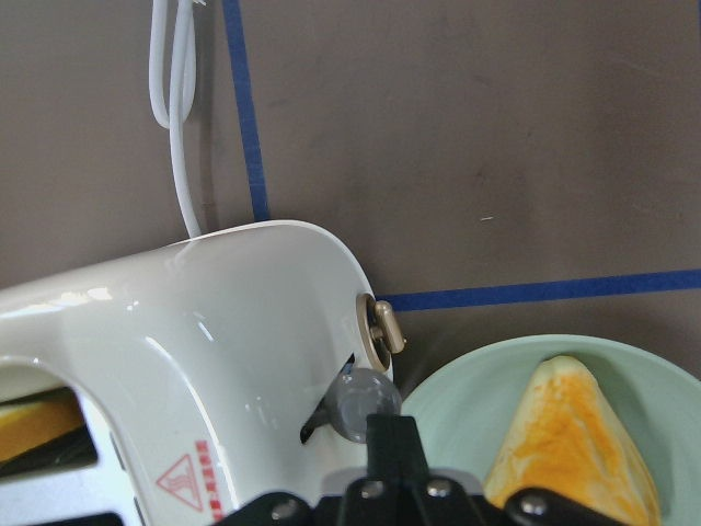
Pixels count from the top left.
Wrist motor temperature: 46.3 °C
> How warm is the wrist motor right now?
The wrist motor is at 46.3 °C.
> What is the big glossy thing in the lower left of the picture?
It is a white toaster.
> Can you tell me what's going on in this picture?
A white toaster with a white cord sits on a brown surface marked with blue lines, next to a pale green plate holding a yellow-orange, bread-like piece, with part of a black gripper at the bottom edge.
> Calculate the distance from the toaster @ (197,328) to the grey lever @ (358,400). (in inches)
Roughly 2.1 inches in a straight line.
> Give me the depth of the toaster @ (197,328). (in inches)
The depth is 5.5 inches.
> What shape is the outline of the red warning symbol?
Triangle
